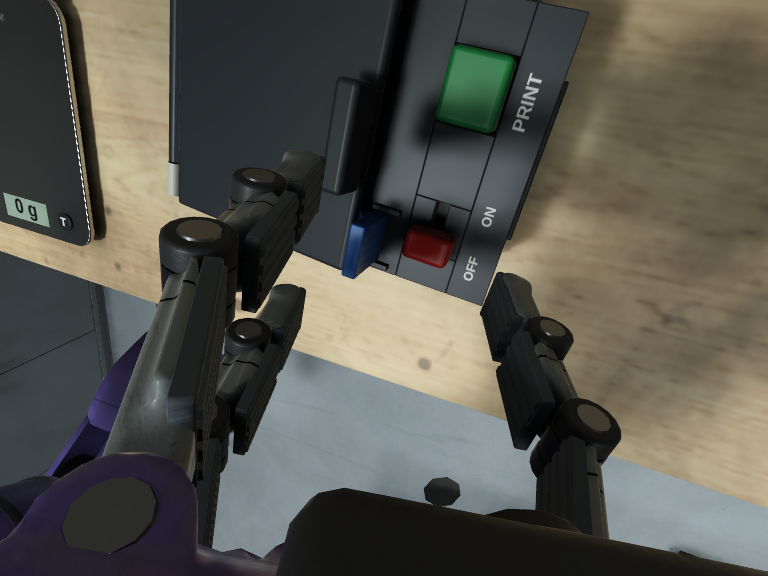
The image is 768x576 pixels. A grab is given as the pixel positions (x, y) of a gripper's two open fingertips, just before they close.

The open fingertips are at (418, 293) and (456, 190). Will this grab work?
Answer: Yes

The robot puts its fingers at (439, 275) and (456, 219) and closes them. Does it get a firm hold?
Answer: Yes

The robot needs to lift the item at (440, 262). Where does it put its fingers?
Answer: [[422, 275], [442, 208]]

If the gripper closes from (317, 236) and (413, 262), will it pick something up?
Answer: Yes

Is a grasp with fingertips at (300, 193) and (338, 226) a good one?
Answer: No

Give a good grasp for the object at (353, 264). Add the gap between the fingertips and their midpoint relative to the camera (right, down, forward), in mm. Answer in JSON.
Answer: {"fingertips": [[337, 236], [389, 256]], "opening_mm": 30, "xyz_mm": [-10, -21, 222]}

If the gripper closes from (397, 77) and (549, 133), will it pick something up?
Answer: No

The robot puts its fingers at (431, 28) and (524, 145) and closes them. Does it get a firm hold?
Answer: Yes

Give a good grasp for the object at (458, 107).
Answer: [[424, 77], [530, 103]]

